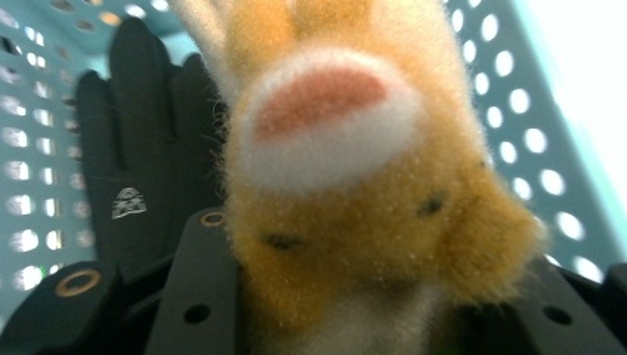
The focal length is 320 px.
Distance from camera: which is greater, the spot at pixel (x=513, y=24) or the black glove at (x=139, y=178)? the black glove at (x=139, y=178)
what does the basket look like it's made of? It looks like it's made of plastic.
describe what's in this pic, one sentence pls A fuzzy orange-yellow and white plush toy is close to the camera between dark gripper parts, with a black glove behind it in a teal basket with round holes.
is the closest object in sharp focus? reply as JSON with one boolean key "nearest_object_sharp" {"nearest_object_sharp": false}
